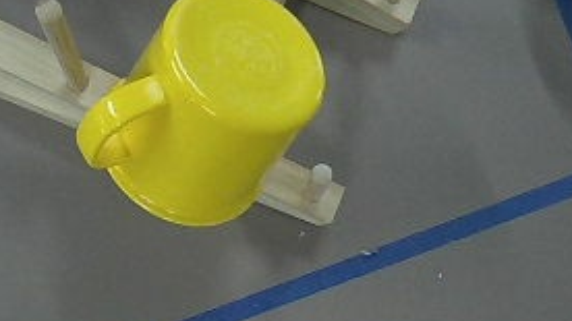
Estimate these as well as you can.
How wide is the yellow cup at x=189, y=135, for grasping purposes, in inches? 2.5in
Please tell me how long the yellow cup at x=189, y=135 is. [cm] close to 9.3cm
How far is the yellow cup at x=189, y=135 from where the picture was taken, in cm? Depth: 35.0cm.
